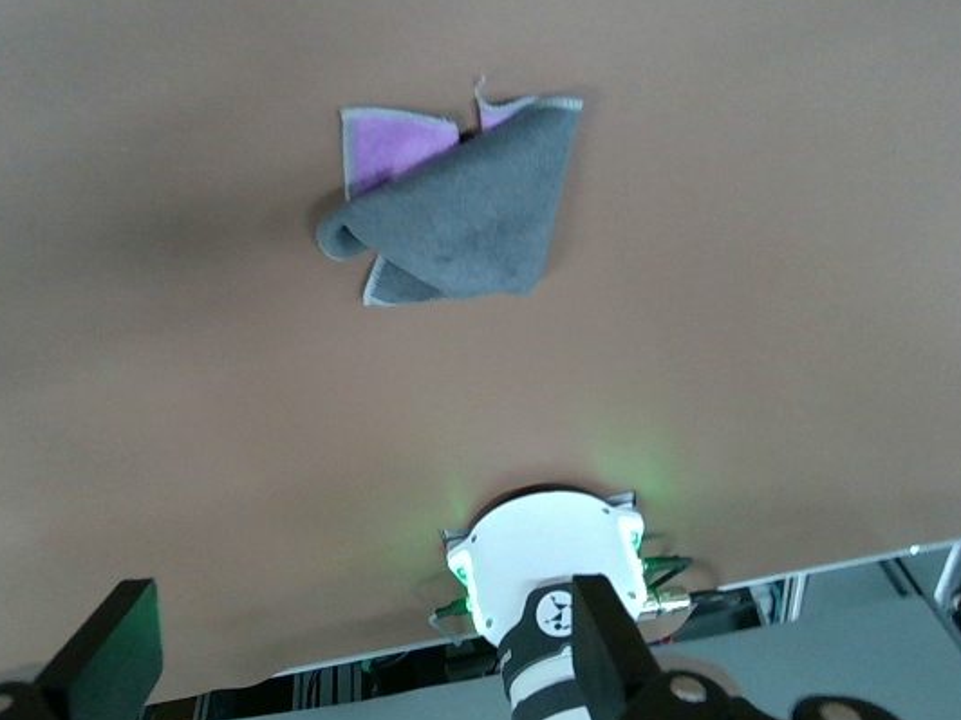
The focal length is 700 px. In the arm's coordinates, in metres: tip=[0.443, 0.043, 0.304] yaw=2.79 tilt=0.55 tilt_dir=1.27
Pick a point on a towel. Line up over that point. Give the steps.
Towel: pixel (456, 217)
Going straight down, the gripper lands at: (372, 104)
Offset right in the image ≈ 0.048 m
Offset up in the image ≈ -0.060 m
Image right, in the arm's axes = (cos(yaw), sin(yaw)) = (cos(2.79), sin(2.79)) = (-0.939, 0.344)
Image up, in the arm's axes = (-sin(yaw), cos(yaw)) = (-0.344, -0.939)
Move = offset right × image right + offset up × image up = 0.048 × (-0.939, 0.344) + (-0.060) × (-0.344, -0.939) = (-0.024, 0.073) m
Target = tip + move = (0.443, 0.043) + (-0.024, 0.073) = (0.419, 0.116) m
Distance to move = √((-0.024)² + 0.073²) = 0.077 m
Lined up to begin with (within 0.02 m)? 0.077 ≥ 0.02, so no
